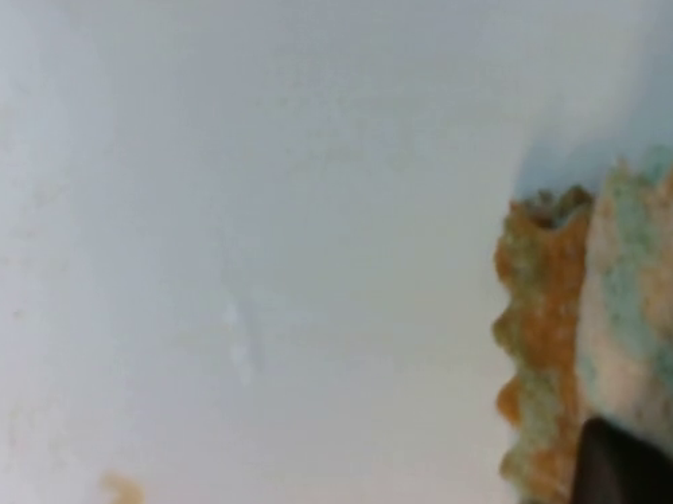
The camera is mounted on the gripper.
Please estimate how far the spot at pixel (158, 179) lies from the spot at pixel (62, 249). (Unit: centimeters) 2.2 cm.
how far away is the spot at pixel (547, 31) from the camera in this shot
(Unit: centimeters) 13.0 cm.
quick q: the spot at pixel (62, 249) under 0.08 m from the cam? No.
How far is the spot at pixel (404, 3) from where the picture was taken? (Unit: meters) 0.133 m.
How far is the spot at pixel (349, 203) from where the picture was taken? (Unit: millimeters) 137 mm.
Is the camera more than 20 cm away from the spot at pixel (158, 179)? No.
